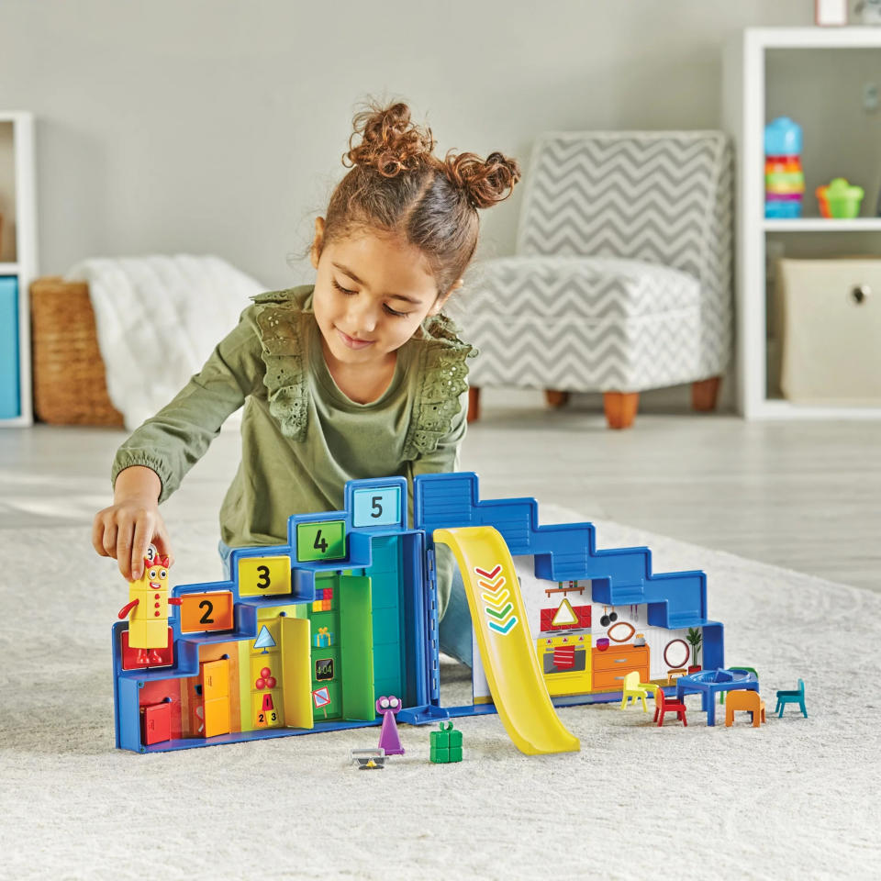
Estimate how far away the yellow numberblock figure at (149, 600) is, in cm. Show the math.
Edge pixels: (153, 545), (136, 669)
True span ≈ 10.0 cm
Apparent span = √((153 - 136)² + (669 - 545)²) = 125 px
Focal length ≈ 3280 px
Distance from the camera = focal length · true span / apparent span = 3280 · 10.0 / 125 = 262.4 cm
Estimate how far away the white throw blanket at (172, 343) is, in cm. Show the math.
Edge pixels: (70, 279), (252, 279)
True span ≈ 29.1 cm
Apparent span = 252 - 70 = 182 px
Distance from the camera = focal length · true span / apparent span = 3280 · 29.1 / 182 = 524.4 cm
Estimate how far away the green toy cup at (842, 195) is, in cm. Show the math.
Edge pixels: (815, 194), (864, 194)
True span ≈ 8.1 cm
Apparent span = 864 - 815 = 49 px
Distance from the camera = focal length · true span / apparent span = 3280 · 8.1 / 49 = 542.2 cm
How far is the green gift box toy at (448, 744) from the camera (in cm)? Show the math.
Edge pixels: (448, 721), (448, 763)
True span ≈ 3.4 cm
Apparent span = 763 - 721 = 42 px
Distance from the camera = focal length · true span / apparent span = 3280 · 3.4 / 42 = 265.5 cm
